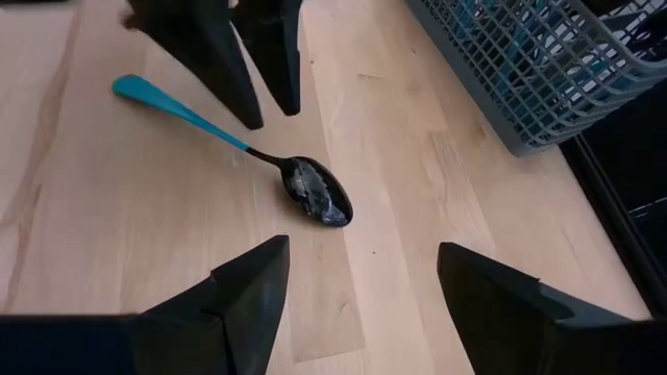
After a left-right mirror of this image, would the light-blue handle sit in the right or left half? right
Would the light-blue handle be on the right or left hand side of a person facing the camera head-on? right
